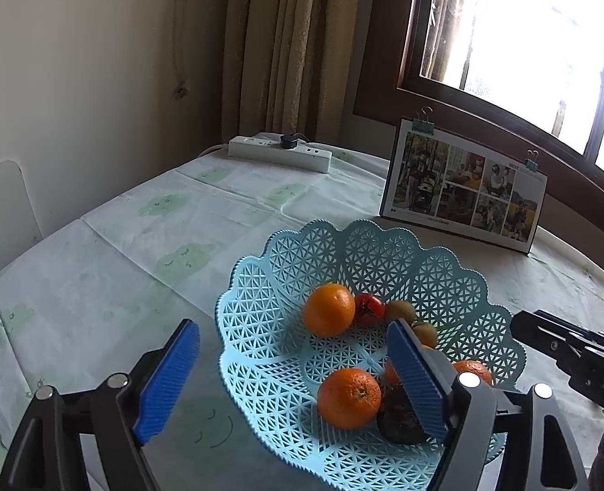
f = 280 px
Compute the depth of the spot at pixel (334,458) in camera coordinates.
(1) 7.3 in
(2) 4.7 in
(2)
Checking: how far is the spot at pixel (256,97) from my camera right now?
(1) 127.2 in
(2) 28.7 in
(3) 77.4 in
(4) 47.1 in
(2)
So how far away from us is the spot at pixel (205,188) in this picture?
(1) 9.1 in
(2) 24.8 in
(3) 15.0 in
(4) 5.5 in
(3)
How much deeper does the spot at pixel (131,158) sit in the image than the spot at pixel (195,395)?
(1) 8.0 in
(2) 3.7 in
(3) 17.7 in
(3)
Work out how far the spot at pixel (153,202) is from the camera's viewpoint.
(1) 8.8 in
(2) 13.1 in
(2)
Report the point-to-point distance between the spot at pixel (205,188) and the spot at pixel (131,158).
(1) 4.2 in
(2) 8.1 in
(3) 15.6 in
(3)
Find the depth of the spot at pixel (425,306).
(1) 3.4 in
(2) 5.6 in
(3) 9.2 in
(4) 15.0 in
(3)
